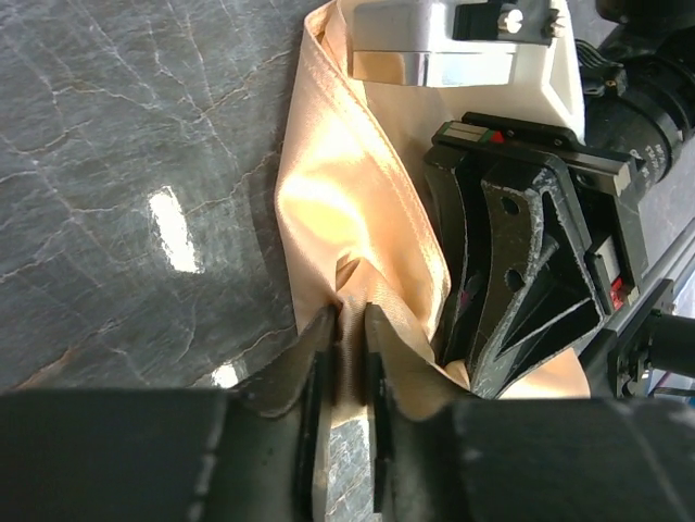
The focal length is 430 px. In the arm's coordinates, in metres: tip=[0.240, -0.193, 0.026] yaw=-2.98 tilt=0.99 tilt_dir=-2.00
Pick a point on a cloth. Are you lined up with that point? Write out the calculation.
Cloth: pixel (361, 245)
Where the gripper would land if lowered vertically: (349, 316)
Error right in the picture ≈ 0.014 m
Error up in the picture ≈ 0.024 m
Picture right, in the arm's axes = (cos(yaw), sin(yaw)) = (cos(-2.98), sin(-2.98)) = (-0.987, -0.161)
Picture up, in the arm's axes = (-sin(yaw), cos(yaw)) = (0.161, -0.987)
Move = error right * picture right + error up * picture up = 0.014 * (-0.987, -0.161) + 0.024 * (0.161, -0.987) = (-0.010, -0.026) m
New position = tip + move = (0.240, -0.193) + (-0.010, -0.026) = (0.230, -0.219) m
Length of the move = sqrt((-0.010)^2 + (-0.026)^2) = 0.028 m
Lined up (within 0.02 m)? 0.028 >= 0.02, so no
